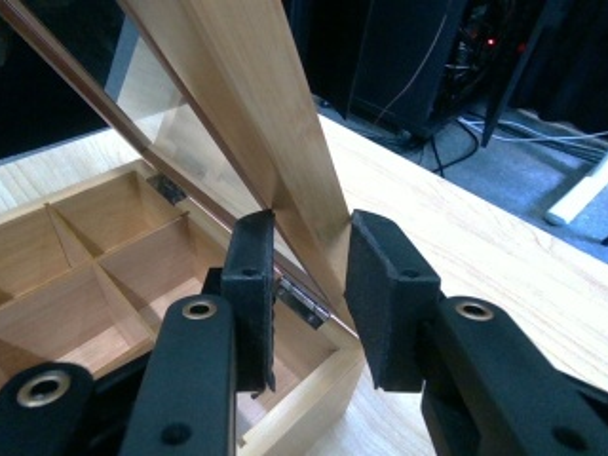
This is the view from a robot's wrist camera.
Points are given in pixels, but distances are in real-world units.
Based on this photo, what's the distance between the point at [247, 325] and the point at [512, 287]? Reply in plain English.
That's roughly 34.3 centimetres.
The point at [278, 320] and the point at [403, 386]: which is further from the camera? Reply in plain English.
Probably the point at [278, 320].
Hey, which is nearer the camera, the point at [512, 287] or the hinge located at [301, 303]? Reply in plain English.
Going with the hinge located at [301, 303].
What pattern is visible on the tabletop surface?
A light wood grain.
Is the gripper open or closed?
The gripper is open.
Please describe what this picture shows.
A black two-fingered gripper is positioned at the raised lid of a compartmented wooden box on a light wood-patterned surface, with dark equipment and cables in the background.
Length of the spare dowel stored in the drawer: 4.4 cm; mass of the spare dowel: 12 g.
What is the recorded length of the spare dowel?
The recorded length of the spare dowel is 4.4 cm.
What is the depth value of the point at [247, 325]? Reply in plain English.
7.4 centimetres from the camera.
